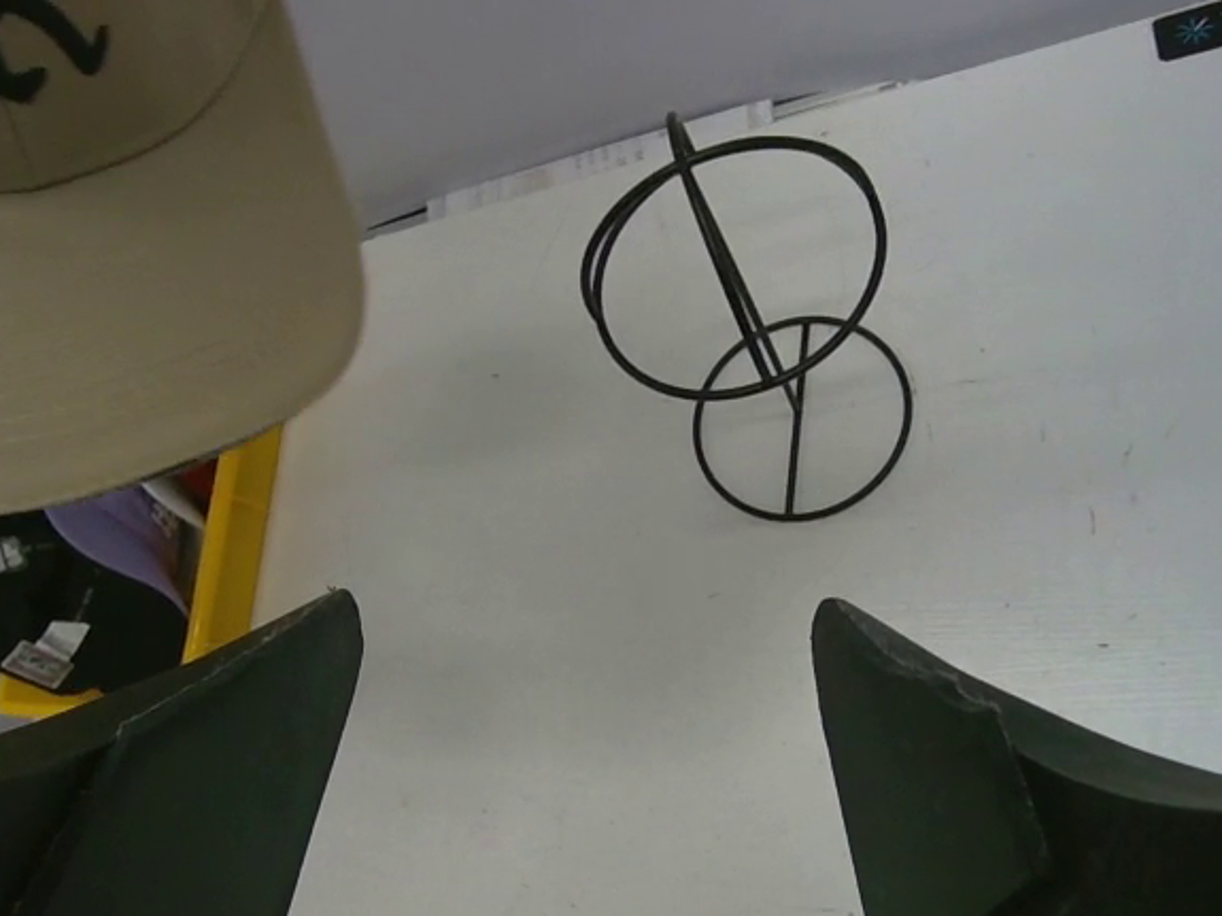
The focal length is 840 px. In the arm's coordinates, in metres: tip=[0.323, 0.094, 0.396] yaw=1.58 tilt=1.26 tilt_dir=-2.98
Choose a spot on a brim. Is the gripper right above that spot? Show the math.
Brim: at (143, 313)
Spot straight below the gripper: (889, 751)
Offset right in the image ≈ -0.116 m
Offset up in the image ≈ 0.084 m
Image right, in the arm's axes = (cos(yaw), sin(yaw)) = (cos(1.58), sin(1.58)) = (-0.009, 1.000)
Image up, in the arm's axes = (-sin(yaw), cos(yaw)) = (-1.000, -0.009)
Move = offset right × image right + offset up × image up = -0.116 × (-0.009, 1.000) + 0.084 × (-1.000, -0.009) = (-0.083, -0.117) m
Goal = tip + move = (0.323, 0.094) + (-0.083, -0.117) = (0.240, -0.023) m
Length of the move = √((-0.083)² + (-0.117)²) = 0.143 m
Lined up (within 0.02 m)? 0.143 ≥ 0.02, so no
